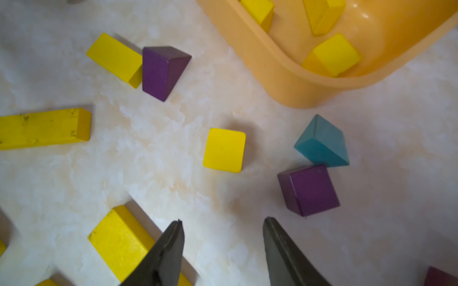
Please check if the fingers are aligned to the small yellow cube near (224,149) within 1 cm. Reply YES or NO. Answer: NO.
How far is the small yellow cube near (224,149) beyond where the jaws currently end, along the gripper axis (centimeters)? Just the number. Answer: 4.6
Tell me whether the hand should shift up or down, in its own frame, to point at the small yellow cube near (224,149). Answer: up
